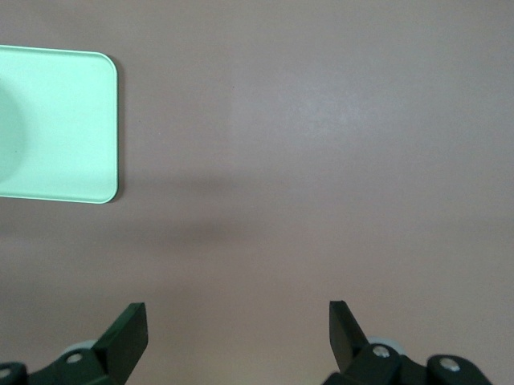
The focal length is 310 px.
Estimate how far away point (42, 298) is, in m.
0.626
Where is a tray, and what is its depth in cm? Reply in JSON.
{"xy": [58, 94], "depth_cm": 54.7}
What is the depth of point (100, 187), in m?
0.576
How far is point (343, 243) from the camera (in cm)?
58.8
